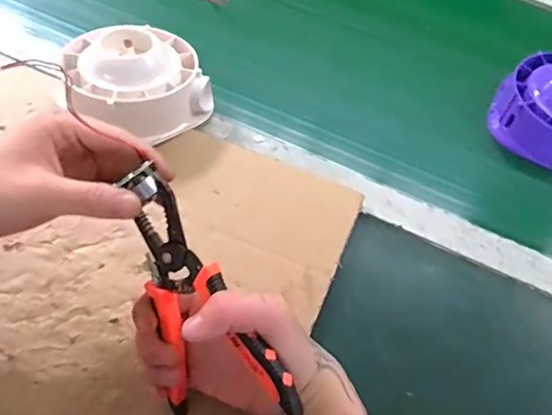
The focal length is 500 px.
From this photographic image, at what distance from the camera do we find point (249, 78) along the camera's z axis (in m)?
0.618

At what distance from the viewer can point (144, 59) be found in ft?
1.616

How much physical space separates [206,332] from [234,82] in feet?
1.281

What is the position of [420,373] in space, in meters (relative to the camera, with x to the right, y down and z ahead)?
(0.117, 0.134, 0.399)

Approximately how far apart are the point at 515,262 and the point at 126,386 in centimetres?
35.6

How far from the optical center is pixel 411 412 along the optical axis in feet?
1.264

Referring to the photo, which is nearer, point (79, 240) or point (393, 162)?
point (79, 240)

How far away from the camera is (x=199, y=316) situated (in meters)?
0.294

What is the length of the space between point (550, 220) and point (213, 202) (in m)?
0.343

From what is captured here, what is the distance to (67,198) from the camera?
31.1cm

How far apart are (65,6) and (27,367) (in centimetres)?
46.3

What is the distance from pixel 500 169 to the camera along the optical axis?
21.06 inches

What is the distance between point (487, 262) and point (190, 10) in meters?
0.485

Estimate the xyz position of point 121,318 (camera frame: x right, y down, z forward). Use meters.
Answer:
(-0.124, 0.089, 0.415)

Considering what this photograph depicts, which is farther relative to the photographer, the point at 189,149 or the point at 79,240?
the point at 189,149

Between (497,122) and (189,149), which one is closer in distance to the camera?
(189,149)

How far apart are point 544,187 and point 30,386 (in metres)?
0.515

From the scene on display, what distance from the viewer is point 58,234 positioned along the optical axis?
1.489 ft

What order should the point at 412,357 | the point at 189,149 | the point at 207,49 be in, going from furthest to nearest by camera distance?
the point at 207,49 → the point at 189,149 → the point at 412,357

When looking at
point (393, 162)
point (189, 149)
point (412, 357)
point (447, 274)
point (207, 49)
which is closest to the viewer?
point (412, 357)

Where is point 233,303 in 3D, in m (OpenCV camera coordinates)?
(-0.024, 0.055, 0.292)

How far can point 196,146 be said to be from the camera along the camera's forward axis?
1.662 ft

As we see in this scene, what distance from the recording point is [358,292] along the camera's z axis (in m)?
0.437
